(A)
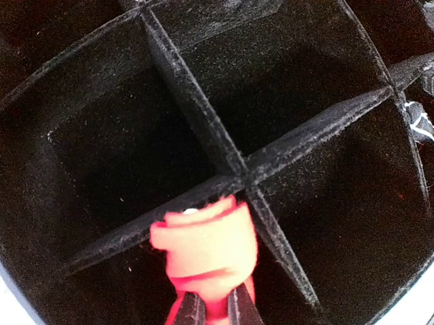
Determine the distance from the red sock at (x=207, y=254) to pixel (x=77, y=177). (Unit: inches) 3.6
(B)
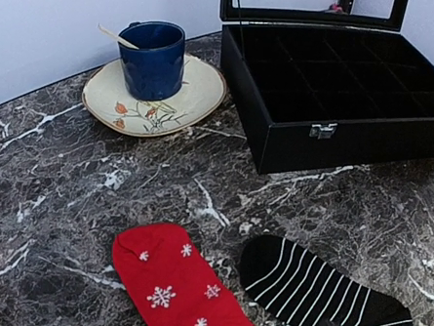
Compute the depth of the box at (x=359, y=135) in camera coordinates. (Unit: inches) 14.6
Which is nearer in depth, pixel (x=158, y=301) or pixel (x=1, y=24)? pixel (x=158, y=301)
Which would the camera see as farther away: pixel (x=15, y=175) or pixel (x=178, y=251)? pixel (x=15, y=175)
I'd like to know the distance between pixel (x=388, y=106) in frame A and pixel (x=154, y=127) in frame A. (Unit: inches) 5.0
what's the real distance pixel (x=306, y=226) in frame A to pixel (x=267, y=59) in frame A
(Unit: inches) 4.3
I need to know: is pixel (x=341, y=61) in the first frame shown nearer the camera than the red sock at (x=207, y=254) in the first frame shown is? No.
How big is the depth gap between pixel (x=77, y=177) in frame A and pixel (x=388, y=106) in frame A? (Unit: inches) 1.0
